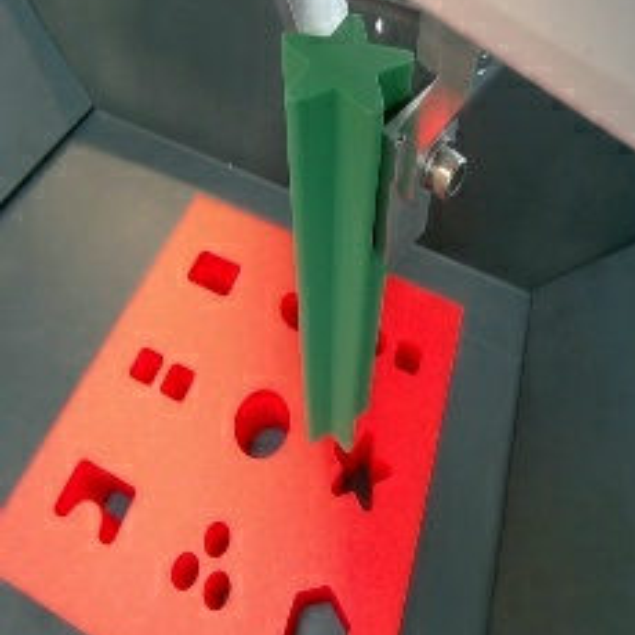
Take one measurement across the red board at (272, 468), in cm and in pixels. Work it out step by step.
Real size ≈ 22.8 cm
Edges: (82, 387), (419, 532)
Size in pixels = √((419 - 82)² + (532 - 387)²) = 367 px
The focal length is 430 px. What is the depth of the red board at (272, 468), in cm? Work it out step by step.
Depth = focal length · real size / size in pixels = 430 · 22.8 / 367 = 26.7 cm
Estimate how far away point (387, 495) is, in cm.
26.1
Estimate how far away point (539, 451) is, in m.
0.31
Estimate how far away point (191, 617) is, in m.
0.23
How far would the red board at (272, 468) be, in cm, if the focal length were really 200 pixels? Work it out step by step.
Depth = focal length · real size / size in pixels = 200 · 22.8 / 367 = 12.4 cm
